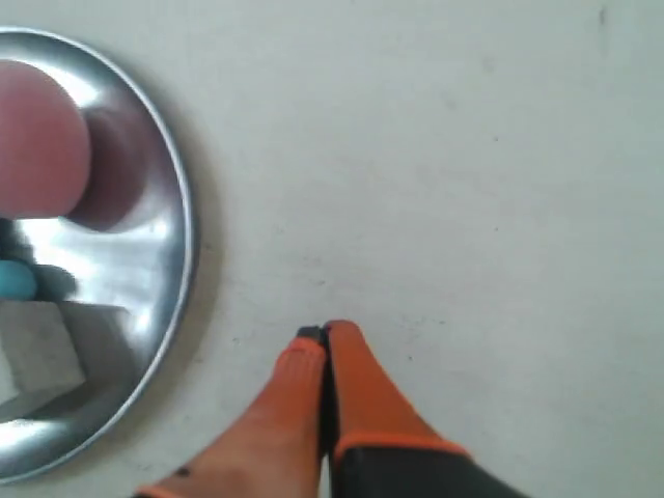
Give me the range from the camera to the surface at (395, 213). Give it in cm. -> Its depth is about 26.4 centimeters.
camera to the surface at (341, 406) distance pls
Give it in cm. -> I'd estimate 8.5 centimeters.
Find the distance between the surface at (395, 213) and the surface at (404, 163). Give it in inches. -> Approximately 1.0 inches.
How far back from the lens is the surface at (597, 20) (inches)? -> I'd estimate 9.9 inches.
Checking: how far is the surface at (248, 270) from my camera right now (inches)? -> 10.8 inches from the camera.
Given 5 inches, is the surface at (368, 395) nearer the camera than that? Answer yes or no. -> Yes.
